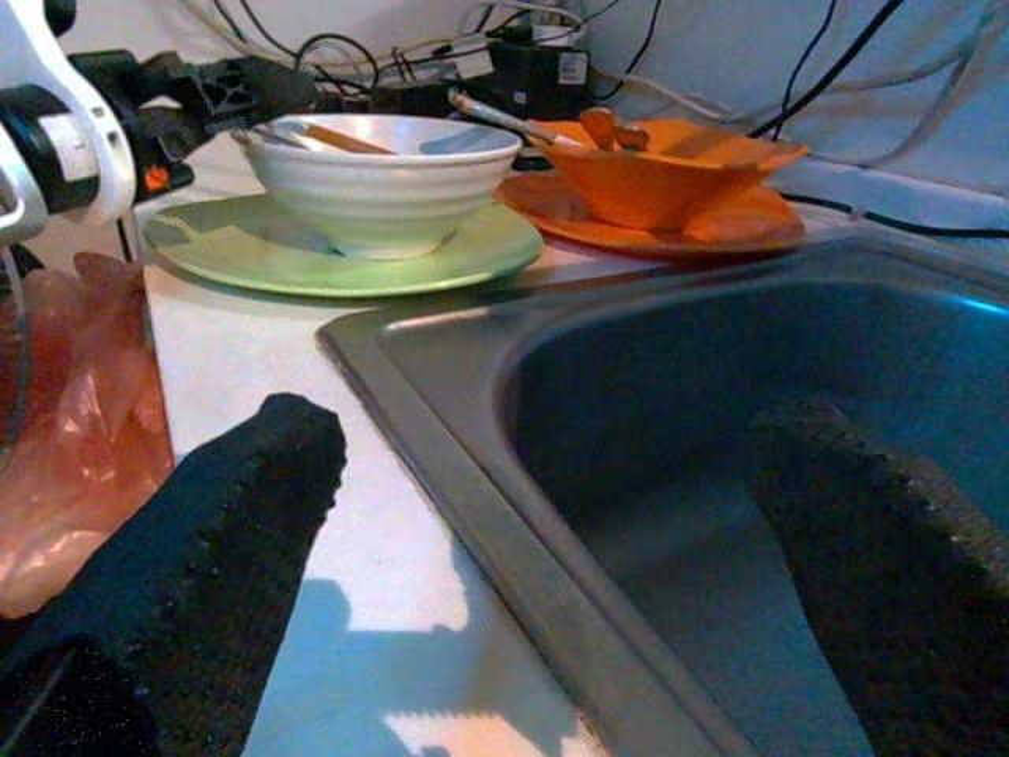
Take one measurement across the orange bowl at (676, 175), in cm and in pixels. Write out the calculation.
True size ≈ 14.0 cm
Edges: (560, 175), (770, 175)
Size in pixels = 770 - 560 = 210 px
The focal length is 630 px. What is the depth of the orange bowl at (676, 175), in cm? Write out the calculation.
Distance = focal length · true size / size in pixels = 630 · 14.0 / 210 = 42.0 cm
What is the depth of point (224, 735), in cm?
6.8
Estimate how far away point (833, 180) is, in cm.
54.7
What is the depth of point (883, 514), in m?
0.072
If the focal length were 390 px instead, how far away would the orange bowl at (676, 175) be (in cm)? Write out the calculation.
Distance = focal length · true size / size in pixels = 390 · 14.0 / 210 = 26.0 cm
